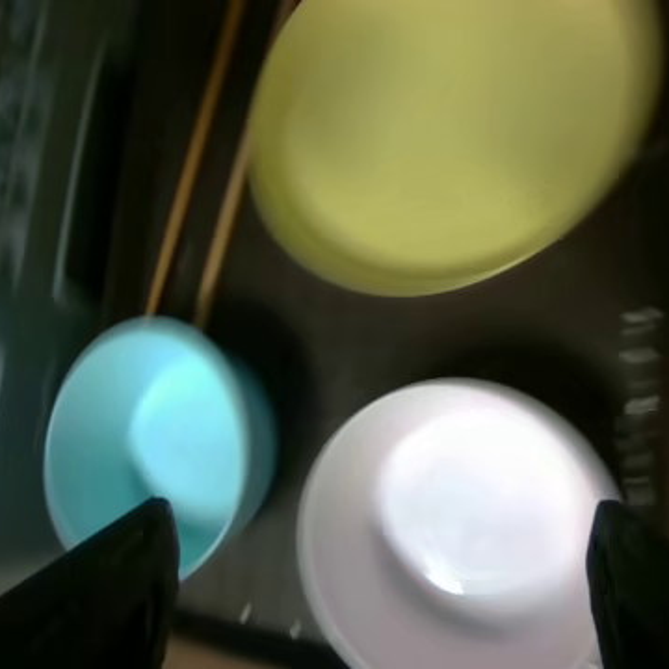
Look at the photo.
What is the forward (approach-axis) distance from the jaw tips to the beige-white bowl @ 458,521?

roughly 134 mm

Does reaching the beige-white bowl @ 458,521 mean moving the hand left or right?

right

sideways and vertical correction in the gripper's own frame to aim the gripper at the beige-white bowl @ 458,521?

35 mm right / 114 mm down

